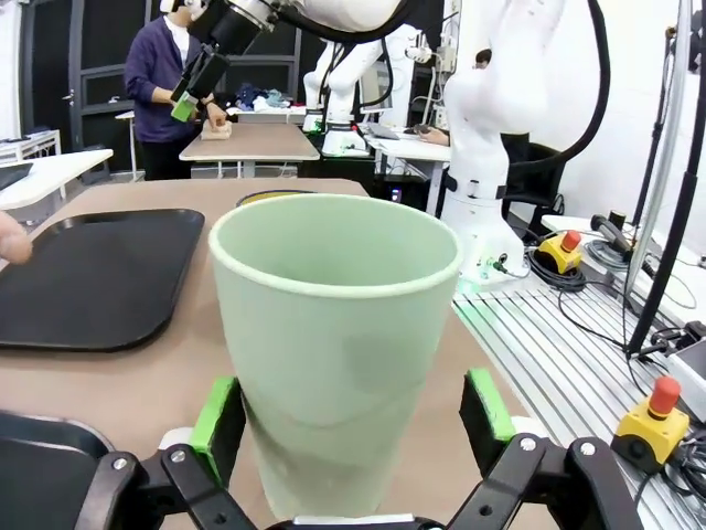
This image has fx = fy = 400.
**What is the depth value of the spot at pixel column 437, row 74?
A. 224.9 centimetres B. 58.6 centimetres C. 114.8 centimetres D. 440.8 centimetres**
D

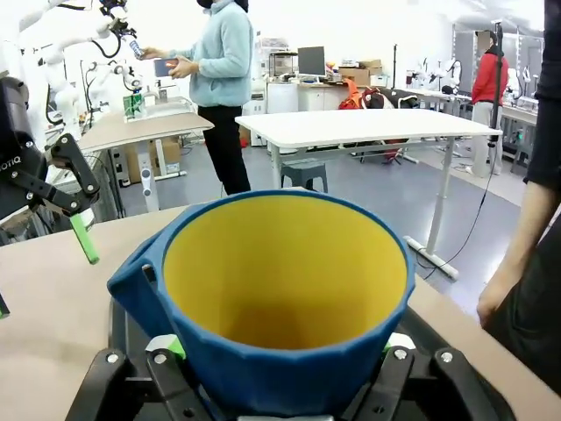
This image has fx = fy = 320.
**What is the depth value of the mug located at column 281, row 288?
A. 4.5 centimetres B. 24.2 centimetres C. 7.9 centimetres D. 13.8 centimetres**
D

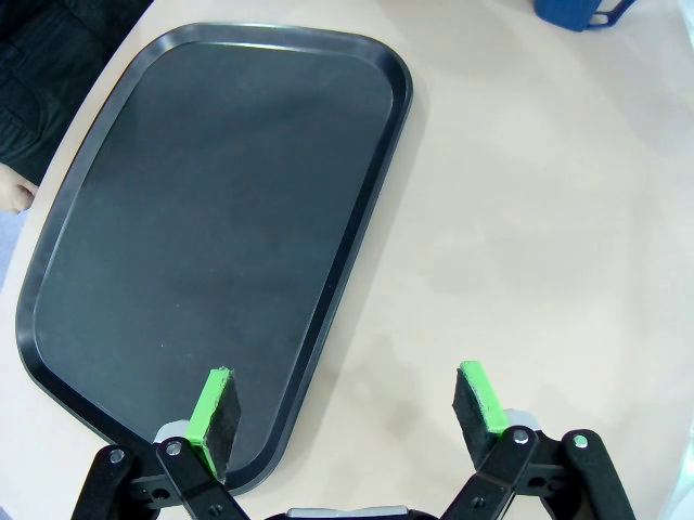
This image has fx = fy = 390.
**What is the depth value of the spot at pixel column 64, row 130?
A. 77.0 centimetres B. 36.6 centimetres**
B

